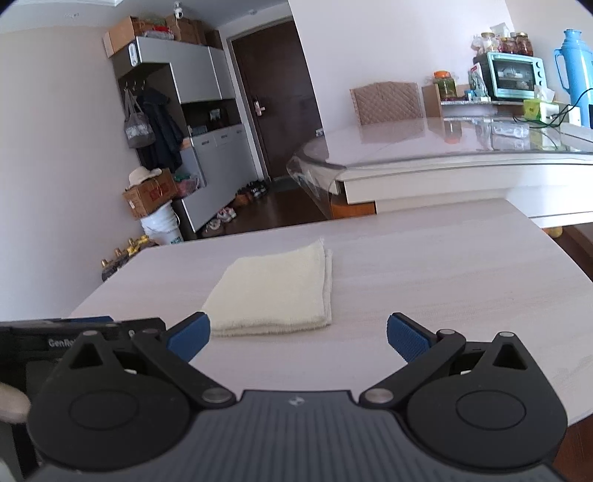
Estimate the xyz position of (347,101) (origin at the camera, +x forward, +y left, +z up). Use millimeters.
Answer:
(1592, -325, 982)

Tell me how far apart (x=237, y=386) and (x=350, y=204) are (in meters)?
0.34

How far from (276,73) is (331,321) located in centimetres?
345.4

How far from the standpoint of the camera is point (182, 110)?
212.4 cm

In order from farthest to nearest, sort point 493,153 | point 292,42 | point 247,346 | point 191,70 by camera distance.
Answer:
point 292,42
point 191,70
point 493,153
point 247,346

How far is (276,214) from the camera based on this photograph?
2487 mm

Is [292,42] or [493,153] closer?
[493,153]

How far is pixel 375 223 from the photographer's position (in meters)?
0.41

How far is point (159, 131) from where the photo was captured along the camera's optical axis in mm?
2033

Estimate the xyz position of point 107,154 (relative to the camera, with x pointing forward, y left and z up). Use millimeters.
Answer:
(1688, 1491, 764)

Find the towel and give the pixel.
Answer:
(274,289)

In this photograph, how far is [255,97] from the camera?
3078mm

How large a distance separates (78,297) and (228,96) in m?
2.65

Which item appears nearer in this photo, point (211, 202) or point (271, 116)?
point (211, 202)

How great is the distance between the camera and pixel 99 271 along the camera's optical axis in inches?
62.76

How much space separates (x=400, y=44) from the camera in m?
1.29

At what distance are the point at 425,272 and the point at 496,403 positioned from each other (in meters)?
0.26

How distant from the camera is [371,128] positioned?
834 millimetres
